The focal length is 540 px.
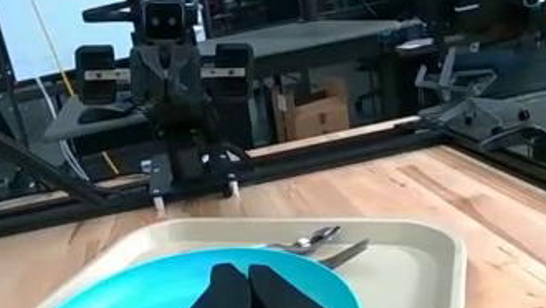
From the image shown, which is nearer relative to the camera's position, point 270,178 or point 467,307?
point 467,307

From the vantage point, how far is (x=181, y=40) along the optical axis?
1.846 feet

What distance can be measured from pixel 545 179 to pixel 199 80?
38.6 centimetres

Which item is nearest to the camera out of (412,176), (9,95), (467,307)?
(467,307)

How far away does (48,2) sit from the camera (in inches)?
110.47

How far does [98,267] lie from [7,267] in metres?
0.154

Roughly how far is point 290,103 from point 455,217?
302.8 cm

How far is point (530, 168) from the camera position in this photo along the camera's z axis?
2.123ft

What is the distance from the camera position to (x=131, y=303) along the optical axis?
0.447 m

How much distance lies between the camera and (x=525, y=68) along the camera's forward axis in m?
3.855

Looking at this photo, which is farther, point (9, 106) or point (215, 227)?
point (9, 106)

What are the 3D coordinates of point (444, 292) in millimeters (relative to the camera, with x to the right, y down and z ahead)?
(129, 106, 424)

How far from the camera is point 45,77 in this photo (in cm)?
302.8

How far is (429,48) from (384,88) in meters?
0.956

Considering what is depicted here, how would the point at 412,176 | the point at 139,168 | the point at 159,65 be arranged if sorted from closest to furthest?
1. the point at 159,65
2. the point at 412,176
3. the point at 139,168

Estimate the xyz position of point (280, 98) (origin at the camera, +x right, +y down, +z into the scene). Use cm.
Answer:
(3.5, -35.4, 357.0)

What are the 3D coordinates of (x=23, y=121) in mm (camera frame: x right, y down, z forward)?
(-1567, -209, 3241)

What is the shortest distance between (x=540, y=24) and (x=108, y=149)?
211.2 centimetres

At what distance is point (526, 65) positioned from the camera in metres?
3.849

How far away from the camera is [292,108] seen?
11.707 feet

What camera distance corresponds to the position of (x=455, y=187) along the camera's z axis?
2.141 ft

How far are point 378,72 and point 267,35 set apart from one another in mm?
2150

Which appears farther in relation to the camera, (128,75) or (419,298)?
(128,75)
